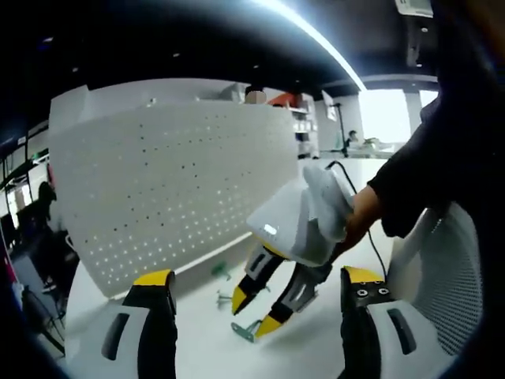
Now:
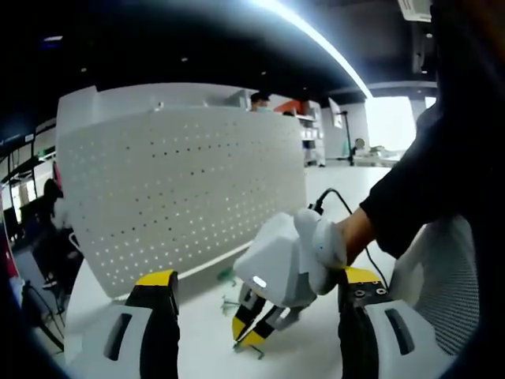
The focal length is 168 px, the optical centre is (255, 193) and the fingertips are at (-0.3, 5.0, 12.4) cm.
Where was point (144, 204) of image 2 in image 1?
[136, 200]
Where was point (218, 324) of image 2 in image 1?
[215, 319]
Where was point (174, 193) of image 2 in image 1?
[166, 188]
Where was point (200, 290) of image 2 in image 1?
[196, 284]
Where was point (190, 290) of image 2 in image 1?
[186, 285]
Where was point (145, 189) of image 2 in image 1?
[137, 185]
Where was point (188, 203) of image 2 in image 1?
[180, 197]
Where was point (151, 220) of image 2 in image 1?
[144, 216]
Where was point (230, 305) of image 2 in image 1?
[225, 300]
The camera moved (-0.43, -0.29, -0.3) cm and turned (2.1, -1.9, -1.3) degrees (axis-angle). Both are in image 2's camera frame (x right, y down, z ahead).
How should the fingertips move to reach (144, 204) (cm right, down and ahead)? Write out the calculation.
In image 1: (136, 200)
Lens distortion: too large to triangulate
Depth by eye ≈ 27.7 cm
Right of the camera ≈ -21.8 cm
Down from the camera ≈ 2.1 cm
From the fingertips = (right, down, depth) - fingertips = (-21.8, 2.1, 27.7) - (-0.3, 5.0, 12.4) = (-21.5, -2.9, 15.3) cm
Is that point where the fingertips would close? no
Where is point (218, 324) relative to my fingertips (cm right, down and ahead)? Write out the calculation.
In image 1: (215, 319)
Lens distortion: too large to triangulate
Depth by eye ≈ 21.1 cm
Right of the camera ≈ -6.1 cm
Down from the camera ≈ 21.9 cm
From the fingertips = (right, down, depth) - fingertips = (-6.1, 21.9, 21.1) - (-0.3, 5.0, 12.4) = (-5.8, 16.9, 8.7) cm
Is that point where the fingertips would close? no
